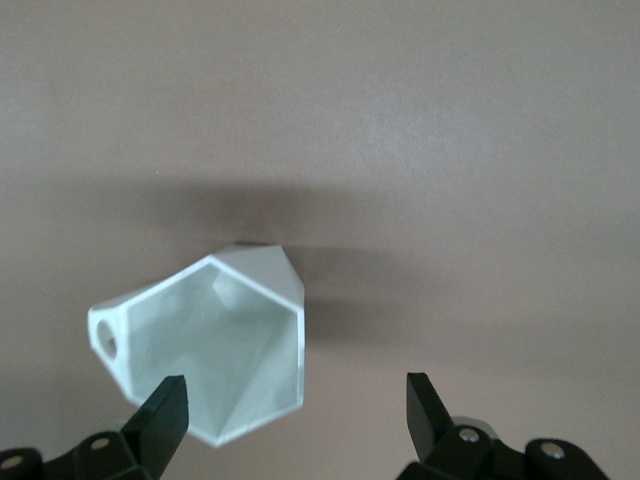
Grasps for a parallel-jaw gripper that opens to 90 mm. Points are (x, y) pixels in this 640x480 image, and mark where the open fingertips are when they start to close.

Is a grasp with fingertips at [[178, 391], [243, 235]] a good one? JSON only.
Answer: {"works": true}

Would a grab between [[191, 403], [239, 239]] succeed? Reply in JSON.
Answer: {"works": true}

